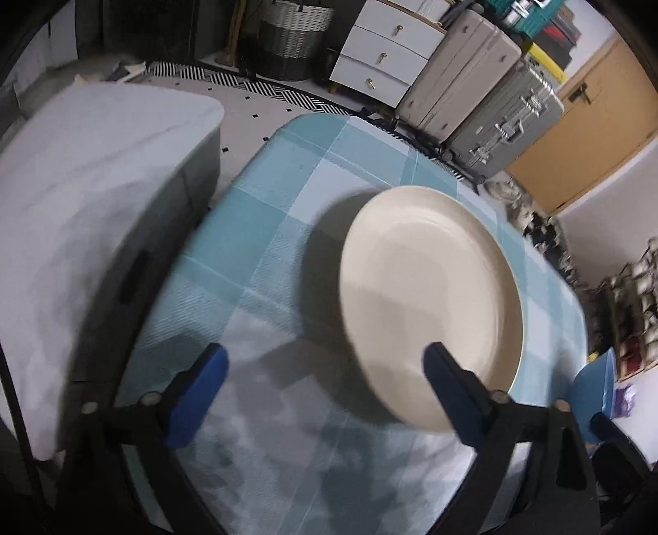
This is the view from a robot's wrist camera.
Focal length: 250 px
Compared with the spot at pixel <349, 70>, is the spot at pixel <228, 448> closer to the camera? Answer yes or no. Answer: Yes
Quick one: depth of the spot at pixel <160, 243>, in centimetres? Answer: 29.4 centimetres
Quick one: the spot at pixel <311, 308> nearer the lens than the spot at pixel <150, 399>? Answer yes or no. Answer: No
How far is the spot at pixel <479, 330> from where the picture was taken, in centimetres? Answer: 19.9 centimetres
